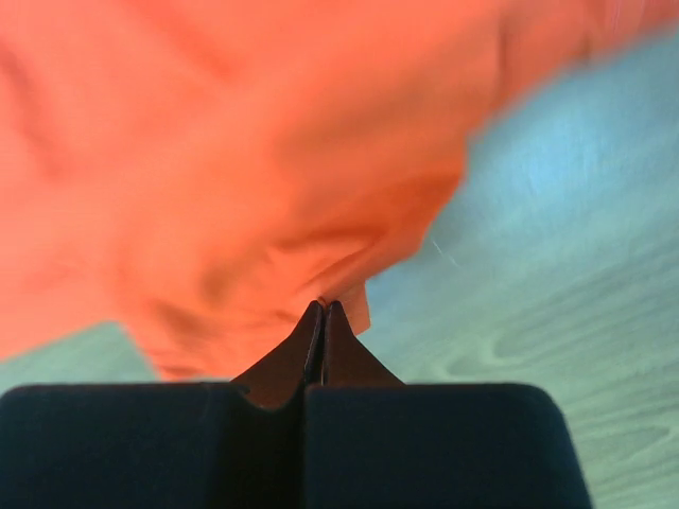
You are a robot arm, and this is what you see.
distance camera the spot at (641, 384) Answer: Somewhere near 7.2 inches.
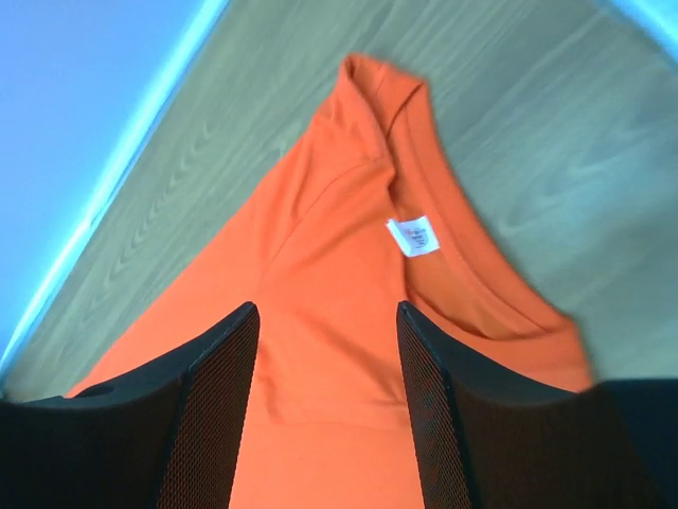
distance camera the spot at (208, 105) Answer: Somewhere near 14.9 inches.
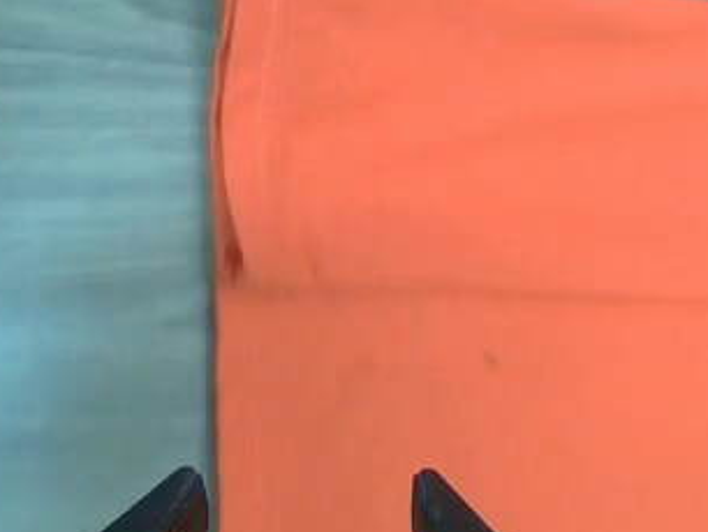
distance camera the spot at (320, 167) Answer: Somewhere near 10.9 inches.
